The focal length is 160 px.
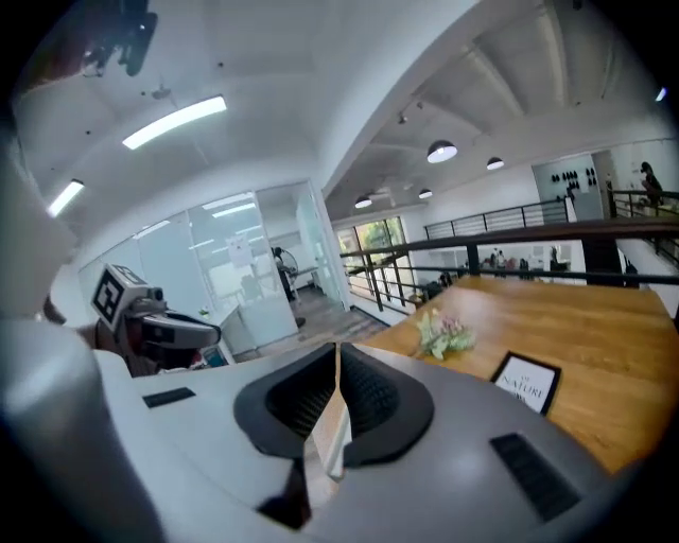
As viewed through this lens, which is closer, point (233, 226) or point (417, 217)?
point (233, 226)

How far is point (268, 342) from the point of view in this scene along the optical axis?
222.4 cm

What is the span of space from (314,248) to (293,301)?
1.665 meters

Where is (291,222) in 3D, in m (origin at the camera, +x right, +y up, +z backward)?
(-1.418, 1.331, -4.424)

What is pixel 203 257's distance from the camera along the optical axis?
1863 millimetres

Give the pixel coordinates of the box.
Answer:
[331, 439]

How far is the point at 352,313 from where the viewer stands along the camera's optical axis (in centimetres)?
250.8

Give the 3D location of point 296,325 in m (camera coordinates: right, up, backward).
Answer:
(-0.684, -0.883, -2.377)

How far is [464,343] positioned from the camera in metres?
0.368

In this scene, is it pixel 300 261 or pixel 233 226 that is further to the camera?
pixel 300 261

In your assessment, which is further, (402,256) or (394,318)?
(402,256)

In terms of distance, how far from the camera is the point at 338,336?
78.60 inches

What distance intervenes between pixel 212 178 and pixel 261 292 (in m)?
1.870

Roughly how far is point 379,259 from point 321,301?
10.900ft

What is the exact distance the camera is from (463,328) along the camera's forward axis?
0.392 m

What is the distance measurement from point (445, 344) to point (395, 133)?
427.7 centimetres

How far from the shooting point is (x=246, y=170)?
1.998 meters

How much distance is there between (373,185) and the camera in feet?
16.326
